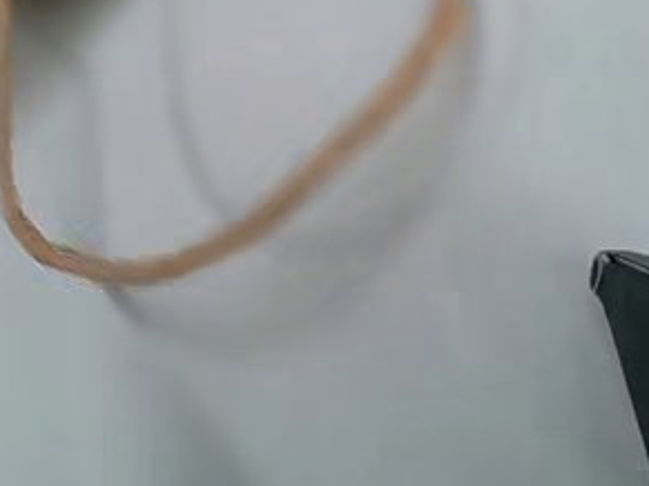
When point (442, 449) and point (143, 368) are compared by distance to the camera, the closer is point (442, 449).
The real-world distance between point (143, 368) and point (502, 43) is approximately 8 cm.
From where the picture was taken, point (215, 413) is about 15 cm away.
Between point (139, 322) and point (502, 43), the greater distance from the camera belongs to point (139, 322).
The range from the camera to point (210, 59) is 16 cm.
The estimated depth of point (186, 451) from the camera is 15 cm.
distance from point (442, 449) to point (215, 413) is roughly 4 cm
